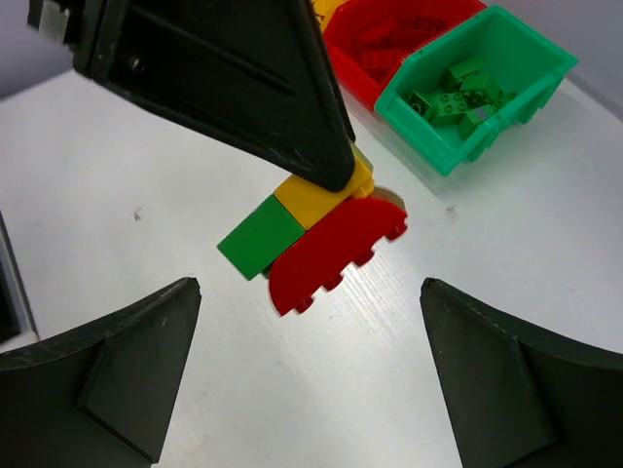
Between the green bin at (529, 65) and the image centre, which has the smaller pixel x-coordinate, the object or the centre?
the centre
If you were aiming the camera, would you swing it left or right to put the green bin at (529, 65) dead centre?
right
